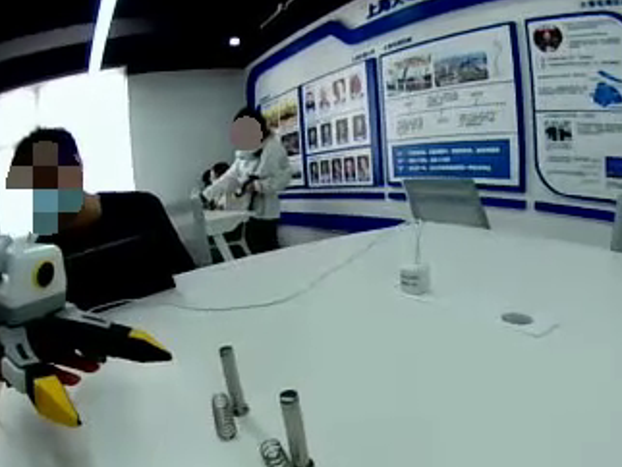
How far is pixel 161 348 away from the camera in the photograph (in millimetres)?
350

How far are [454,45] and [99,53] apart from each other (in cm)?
319.8

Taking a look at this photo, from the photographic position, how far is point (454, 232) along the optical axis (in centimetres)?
109.3

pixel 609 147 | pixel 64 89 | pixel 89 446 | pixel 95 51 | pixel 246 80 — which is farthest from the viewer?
pixel 246 80

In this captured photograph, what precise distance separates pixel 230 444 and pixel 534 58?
94.49 inches

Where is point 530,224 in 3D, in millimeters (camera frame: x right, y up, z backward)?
(1249, 101, -2124)

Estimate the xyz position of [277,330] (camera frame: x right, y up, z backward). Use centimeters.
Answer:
(-4.2, -11.7, -48.4)

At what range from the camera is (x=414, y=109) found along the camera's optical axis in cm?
277.7

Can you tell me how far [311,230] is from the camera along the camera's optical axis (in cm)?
417.2

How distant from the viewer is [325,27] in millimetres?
3549

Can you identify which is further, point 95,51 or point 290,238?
point 290,238

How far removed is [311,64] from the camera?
3807 millimetres

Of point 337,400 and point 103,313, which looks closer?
point 337,400

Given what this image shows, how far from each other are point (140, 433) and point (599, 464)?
1.149ft

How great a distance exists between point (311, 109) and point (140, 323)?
3.58 meters

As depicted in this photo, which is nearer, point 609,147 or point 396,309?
point 396,309

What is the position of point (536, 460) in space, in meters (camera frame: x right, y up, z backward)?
(0.143, -0.140, -0.201)

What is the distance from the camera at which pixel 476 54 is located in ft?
7.39

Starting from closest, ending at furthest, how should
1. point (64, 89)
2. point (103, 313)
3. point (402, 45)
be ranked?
point (103, 313) → point (402, 45) → point (64, 89)

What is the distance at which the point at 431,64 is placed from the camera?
8.437ft

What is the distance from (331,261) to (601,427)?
0.64 m

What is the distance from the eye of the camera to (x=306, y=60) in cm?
387.8

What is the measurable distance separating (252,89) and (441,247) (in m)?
4.60
